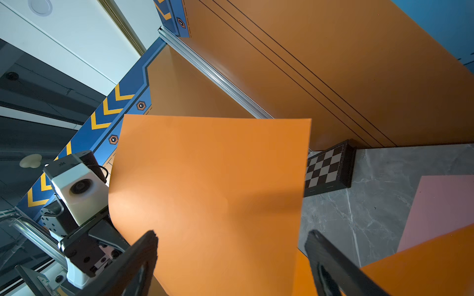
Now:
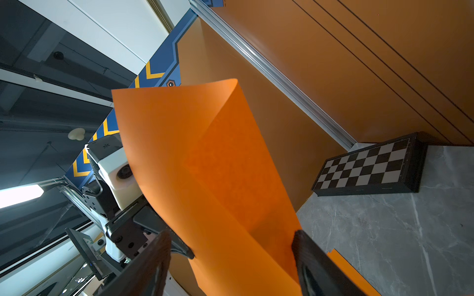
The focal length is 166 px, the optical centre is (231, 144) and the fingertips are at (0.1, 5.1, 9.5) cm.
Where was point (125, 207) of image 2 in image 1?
[83, 222]
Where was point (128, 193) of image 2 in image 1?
[84, 207]
